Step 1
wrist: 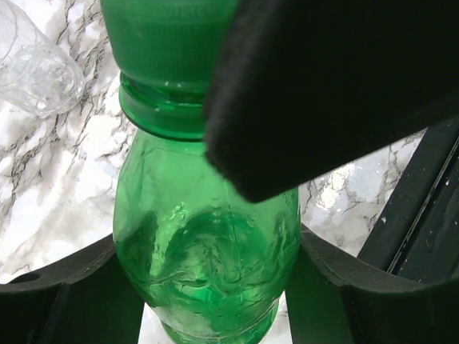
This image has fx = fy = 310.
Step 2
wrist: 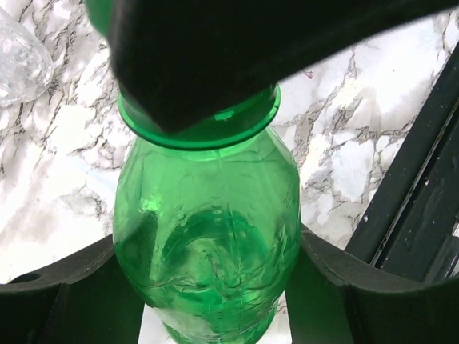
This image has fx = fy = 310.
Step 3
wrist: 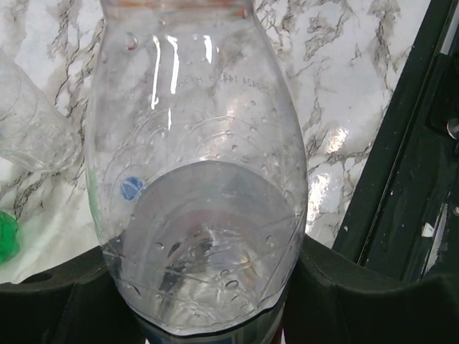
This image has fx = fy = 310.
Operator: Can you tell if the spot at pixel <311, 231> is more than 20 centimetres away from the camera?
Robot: Yes.
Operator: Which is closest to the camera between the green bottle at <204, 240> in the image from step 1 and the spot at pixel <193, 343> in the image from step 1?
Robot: The green bottle at <204, 240> in the image from step 1.
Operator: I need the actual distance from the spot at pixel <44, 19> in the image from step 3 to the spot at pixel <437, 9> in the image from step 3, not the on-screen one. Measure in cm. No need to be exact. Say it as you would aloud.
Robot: Fifty centimetres.
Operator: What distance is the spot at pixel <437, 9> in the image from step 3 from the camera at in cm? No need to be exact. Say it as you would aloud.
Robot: Forty-two centimetres.
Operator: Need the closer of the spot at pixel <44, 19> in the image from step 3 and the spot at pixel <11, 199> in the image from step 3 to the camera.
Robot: The spot at pixel <11, 199> in the image from step 3.
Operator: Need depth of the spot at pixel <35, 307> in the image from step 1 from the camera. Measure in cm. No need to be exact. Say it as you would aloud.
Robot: Six centimetres.
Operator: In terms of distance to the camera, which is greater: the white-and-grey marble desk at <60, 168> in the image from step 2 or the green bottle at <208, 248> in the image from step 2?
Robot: The white-and-grey marble desk.
